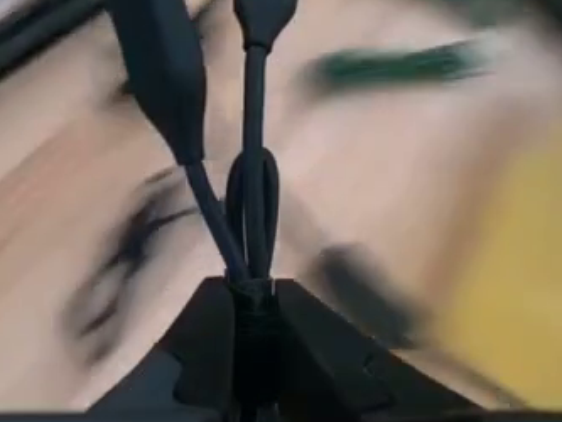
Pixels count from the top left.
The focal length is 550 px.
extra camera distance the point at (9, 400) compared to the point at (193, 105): 11 centimetres.
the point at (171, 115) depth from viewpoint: 10 centimetres.
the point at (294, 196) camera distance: 33 centimetres.
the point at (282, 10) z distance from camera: 11 centimetres.
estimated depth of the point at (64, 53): 29 centimetres.
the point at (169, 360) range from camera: 7 centimetres.
